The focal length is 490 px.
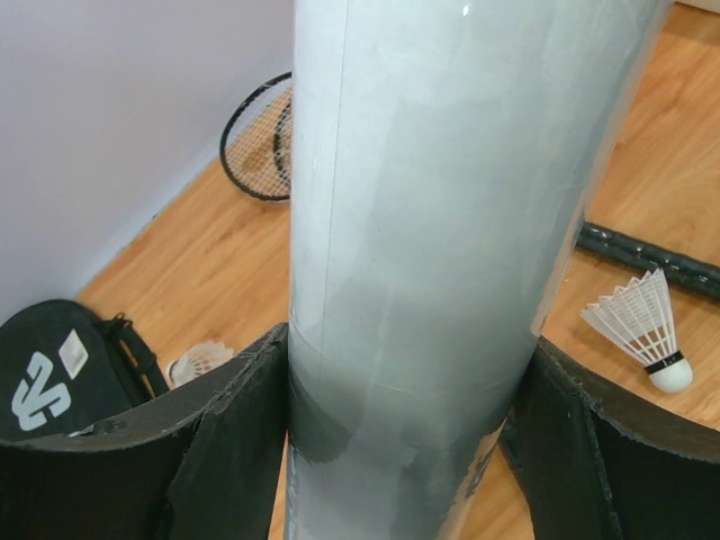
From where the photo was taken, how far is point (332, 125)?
7.5 cm

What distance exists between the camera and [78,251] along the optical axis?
0.697 metres

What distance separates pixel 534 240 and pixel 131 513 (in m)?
0.069

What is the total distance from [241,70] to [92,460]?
2.307 feet

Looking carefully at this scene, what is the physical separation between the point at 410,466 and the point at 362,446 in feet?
0.042

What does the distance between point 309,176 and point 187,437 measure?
0.045 m

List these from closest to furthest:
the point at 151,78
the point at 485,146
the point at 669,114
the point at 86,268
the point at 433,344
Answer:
the point at 485,146 < the point at 433,344 < the point at 669,114 < the point at 151,78 < the point at 86,268

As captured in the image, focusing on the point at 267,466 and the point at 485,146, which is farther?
the point at 267,466

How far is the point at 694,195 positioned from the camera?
366 mm

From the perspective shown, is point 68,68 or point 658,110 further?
point 68,68

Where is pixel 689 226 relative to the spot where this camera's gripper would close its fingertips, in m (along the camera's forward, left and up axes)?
(0.209, -0.245, 0.053)

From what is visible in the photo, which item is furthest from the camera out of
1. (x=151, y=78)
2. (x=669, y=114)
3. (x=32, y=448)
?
(x=151, y=78)

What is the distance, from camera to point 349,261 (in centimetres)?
8.5

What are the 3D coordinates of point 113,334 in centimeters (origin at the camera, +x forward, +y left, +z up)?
(60.7, 29.2, -7.7)

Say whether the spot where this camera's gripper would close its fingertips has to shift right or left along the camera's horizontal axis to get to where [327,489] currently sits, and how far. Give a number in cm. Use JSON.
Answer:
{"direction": "left", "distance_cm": 2.2}

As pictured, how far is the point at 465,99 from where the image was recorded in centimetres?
6.5

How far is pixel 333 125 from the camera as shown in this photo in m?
0.075

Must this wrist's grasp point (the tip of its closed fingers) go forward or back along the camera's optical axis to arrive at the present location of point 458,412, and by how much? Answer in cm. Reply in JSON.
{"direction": "back", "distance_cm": 4.6}

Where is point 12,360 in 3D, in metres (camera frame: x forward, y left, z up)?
(0.666, 0.443, -0.117)

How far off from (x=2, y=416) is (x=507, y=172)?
0.746 metres

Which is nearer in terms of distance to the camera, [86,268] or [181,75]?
[181,75]

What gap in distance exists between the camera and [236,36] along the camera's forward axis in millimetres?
652

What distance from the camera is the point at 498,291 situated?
0.084 meters

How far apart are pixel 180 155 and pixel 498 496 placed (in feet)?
1.948

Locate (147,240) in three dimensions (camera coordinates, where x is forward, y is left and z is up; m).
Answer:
(0.684, 0.283, 0.040)

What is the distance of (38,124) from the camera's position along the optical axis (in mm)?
592

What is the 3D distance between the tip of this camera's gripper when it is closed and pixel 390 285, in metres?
0.067
